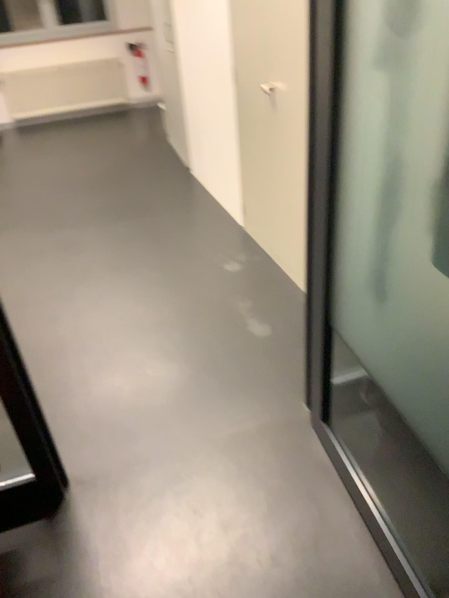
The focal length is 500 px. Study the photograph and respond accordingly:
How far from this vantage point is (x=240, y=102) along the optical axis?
3066 mm

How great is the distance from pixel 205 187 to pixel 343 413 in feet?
9.17

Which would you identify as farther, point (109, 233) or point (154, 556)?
point (109, 233)

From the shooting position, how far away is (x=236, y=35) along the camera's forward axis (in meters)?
2.88

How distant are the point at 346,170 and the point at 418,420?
0.61 meters

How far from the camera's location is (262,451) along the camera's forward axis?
1783 mm

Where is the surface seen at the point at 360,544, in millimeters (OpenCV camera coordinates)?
(395, 729, 1448)

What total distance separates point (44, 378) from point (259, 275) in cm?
128

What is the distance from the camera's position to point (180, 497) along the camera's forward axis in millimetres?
1646

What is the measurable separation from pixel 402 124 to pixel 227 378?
4.52 feet

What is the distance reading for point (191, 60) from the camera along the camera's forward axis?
13.0 ft

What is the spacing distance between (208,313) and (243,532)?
1235mm

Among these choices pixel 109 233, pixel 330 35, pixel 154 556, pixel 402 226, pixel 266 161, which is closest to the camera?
pixel 402 226

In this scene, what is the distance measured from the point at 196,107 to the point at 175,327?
2.34 meters

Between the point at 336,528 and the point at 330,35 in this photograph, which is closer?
the point at 336,528

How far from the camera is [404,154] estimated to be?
3.27ft

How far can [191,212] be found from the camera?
12.5ft

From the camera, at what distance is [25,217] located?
13.1 ft

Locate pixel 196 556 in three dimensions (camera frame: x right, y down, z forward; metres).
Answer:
(-0.08, 0.77, 1.47)

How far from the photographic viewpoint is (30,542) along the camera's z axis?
5.12 feet

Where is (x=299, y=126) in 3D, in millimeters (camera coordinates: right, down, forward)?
(346, -760, 2285)

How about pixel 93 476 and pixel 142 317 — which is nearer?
pixel 93 476

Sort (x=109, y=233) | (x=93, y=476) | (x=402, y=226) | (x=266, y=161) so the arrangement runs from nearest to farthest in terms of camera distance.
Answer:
(x=402, y=226) → (x=93, y=476) → (x=266, y=161) → (x=109, y=233)
